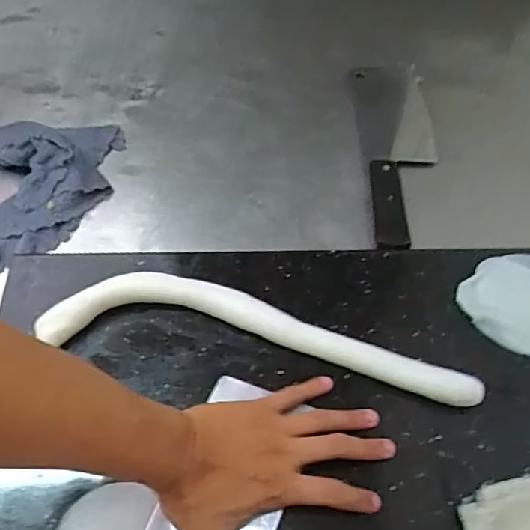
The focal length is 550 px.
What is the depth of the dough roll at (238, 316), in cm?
48.7
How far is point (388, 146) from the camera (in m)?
0.640
